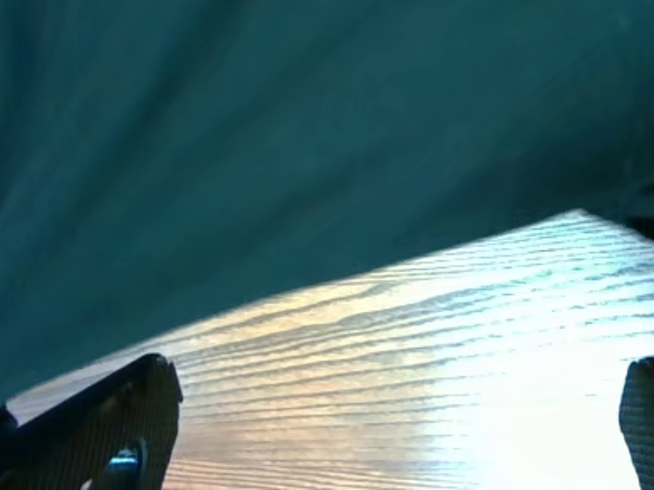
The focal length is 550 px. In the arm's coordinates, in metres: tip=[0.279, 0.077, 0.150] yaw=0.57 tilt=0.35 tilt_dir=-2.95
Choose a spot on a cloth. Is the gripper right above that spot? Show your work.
Cloth: at (242, 93)
Spot straight below the gripper: (518, 166)
Error right in the picture ~ -0.137 m
Error up in the picture ~ 0.025 m
Picture right, in the arm's axes = (cos(yaw), sin(yaw)) = (cos(0.57), sin(0.57)) = (0.842, 0.540)
Picture up, in the arm's axes = (-sin(yaw), cos(yaw)) = (-0.540, 0.842)
Move = error right * picture right + error up * picture up = -0.137 * (0.842, 0.540) + 0.025 * (-0.540, 0.842) = (-0.129, -0.053) m
New position = tip + move = (0.279, 0.077) + (-0.129, -0.053) = (0.150, 0.024) m
Length of the move = sqrt((-0.129)**2 + (-0.053)**2) = 0.139 m
Lined up (within 0.02 m)? 0.139 >= 0.02, so no
